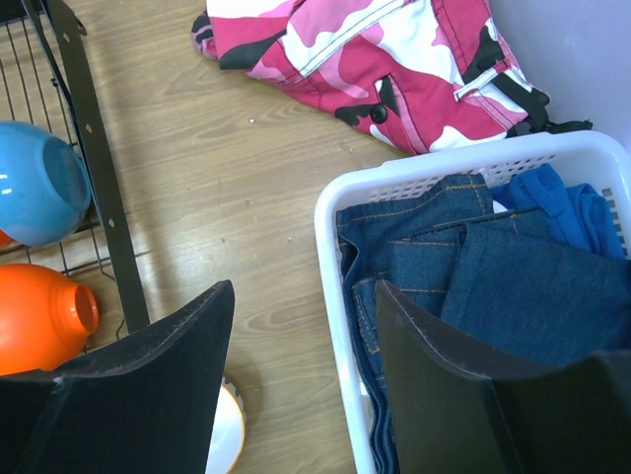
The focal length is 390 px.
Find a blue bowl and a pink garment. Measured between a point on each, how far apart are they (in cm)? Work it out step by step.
Blue bowl: at (44, 183), depth ≈ 32.6 cm
Pink garment: at (406, 69), depth ≈ 35.6 cm
Offset in the image plane ≈ 33.3 cm
Depth offset = 35.6 - 32.6 = 3.0 cm
Straight-line distance = √(offset in the image plane² + depth offset²) = √(33.3² + 3.0²) = 33.4 cm
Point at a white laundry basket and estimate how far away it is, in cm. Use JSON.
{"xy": [586, 157], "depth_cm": 32.1}
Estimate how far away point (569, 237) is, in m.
0.327
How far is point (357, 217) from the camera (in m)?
0.345
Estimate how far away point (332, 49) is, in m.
0.358
